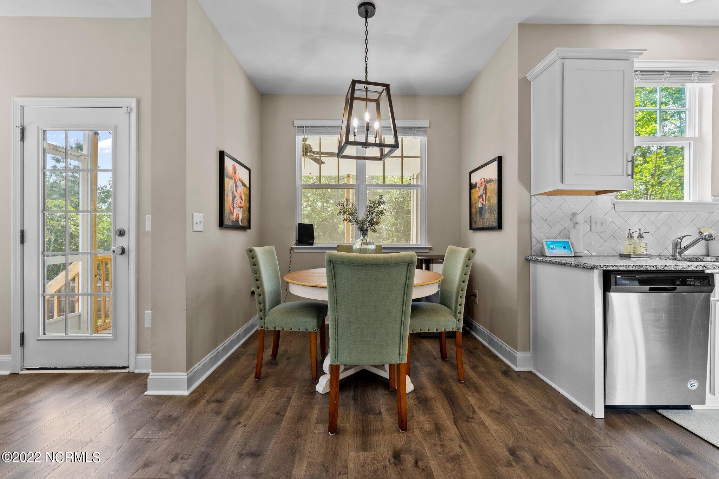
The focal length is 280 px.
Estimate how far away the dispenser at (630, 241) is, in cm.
210.1
